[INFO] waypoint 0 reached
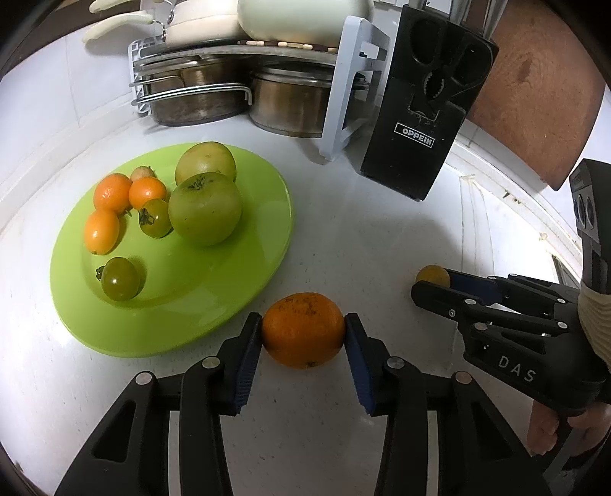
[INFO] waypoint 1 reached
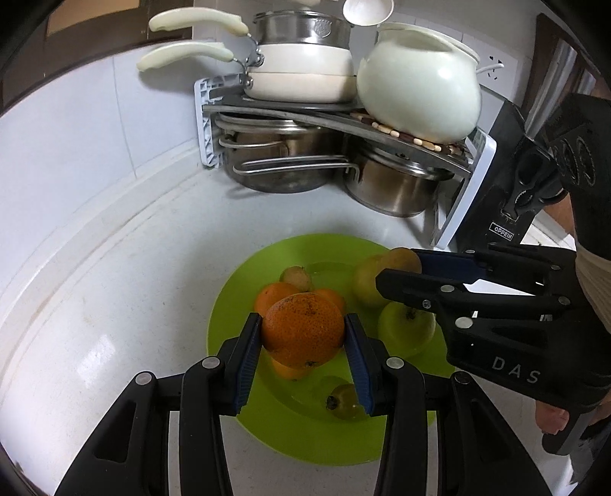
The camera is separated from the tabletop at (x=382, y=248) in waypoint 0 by 0.19 meters.
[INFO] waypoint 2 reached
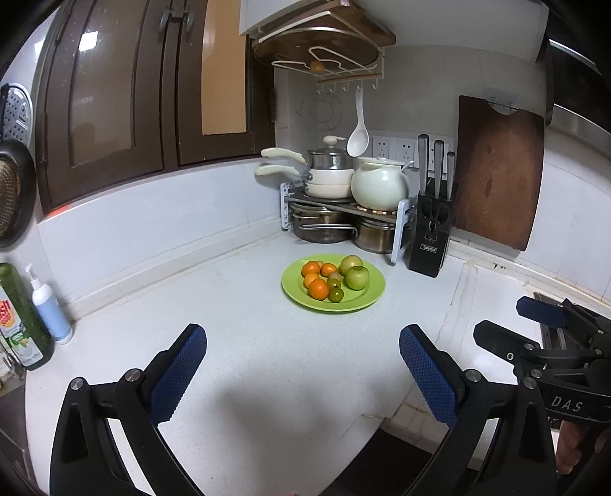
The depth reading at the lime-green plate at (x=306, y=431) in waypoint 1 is 0.13 meters.
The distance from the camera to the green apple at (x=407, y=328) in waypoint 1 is 0.16 meters.
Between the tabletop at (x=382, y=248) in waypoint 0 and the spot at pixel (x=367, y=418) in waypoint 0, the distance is 0.13 meters.
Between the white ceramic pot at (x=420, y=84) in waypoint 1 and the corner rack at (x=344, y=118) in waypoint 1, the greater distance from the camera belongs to the corner rack.
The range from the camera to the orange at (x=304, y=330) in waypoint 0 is 0.10 meters.
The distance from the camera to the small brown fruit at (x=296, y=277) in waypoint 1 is 0.20 meters.
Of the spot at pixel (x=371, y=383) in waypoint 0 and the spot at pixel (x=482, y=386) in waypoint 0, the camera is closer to the spot at pixel (x=371, y=383) in waypoint 0.
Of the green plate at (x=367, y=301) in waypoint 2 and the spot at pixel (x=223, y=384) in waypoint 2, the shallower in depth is the spot at pixel (x=223, y=384) in waypoint 2.
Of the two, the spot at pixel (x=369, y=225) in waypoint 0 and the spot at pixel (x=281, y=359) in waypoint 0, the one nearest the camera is the spot at pixel (x=281, y=359) in waypoint 0.
